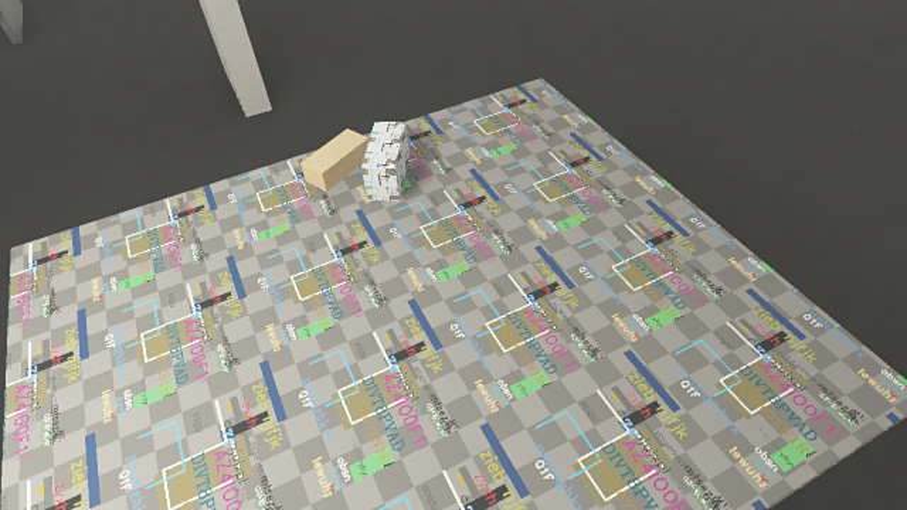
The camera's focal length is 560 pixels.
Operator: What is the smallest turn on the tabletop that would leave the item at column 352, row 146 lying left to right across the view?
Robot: ~55 degrees
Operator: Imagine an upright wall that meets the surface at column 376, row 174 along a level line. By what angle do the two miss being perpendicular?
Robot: ~88 degrees
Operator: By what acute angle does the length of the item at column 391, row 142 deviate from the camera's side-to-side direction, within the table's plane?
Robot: ~85 degrees
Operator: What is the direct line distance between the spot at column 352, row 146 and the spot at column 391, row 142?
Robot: ~99 millimeters
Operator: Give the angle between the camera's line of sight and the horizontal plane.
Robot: ~48 degrees
